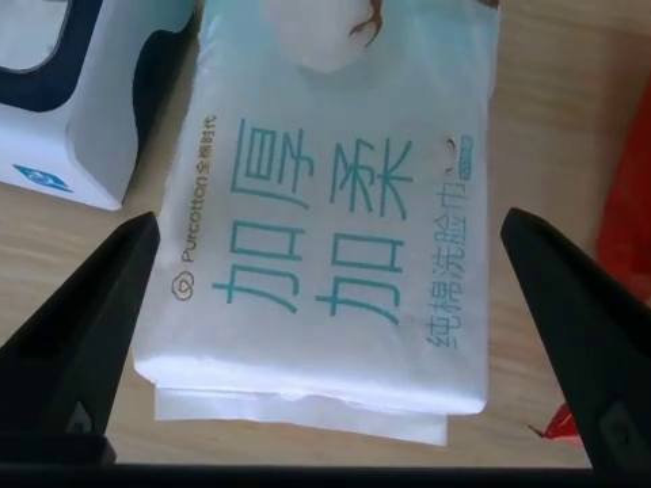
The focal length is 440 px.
Operator: quick q: the spot at (x=629, y=453) farther from cam than the spot at (x=521, y=426)? Write 1 for yes and 0 for no.
Robot: 0
Operator: Out of the spot at (x=376, y=166) and the spot at (x=76, y=350), which is closer in?
Robot: The spot at (x=76, y=350), by the look of it.
Operator: In three-dimensional space, how far apart are the spot at (x=629, y=453) and the spot at (x=76, y=350)?
Robot: Roughly 3.8 inches in a straight line.
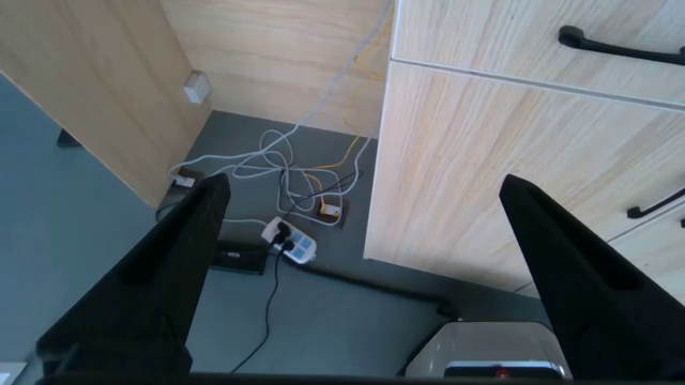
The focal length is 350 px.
Operator: quick q: the spot at (x=393, y=71) farther from cam than the spot at (x=284, y=175)? Write 1 for yes and 0 for no.
Robot: 0
Operator: Out of the spot at (x=470, y=55) and the spot at (x=48, y=259), which is closer in?
Robot: The spot at (x=470, y=55), by the look of it.
Operator: In three-dimensional space, how far apart are the power strip at (x=291, y=245) and the spot at (x=21, y=345)?
Robot: Roughly 29.1 inches in a straight line.
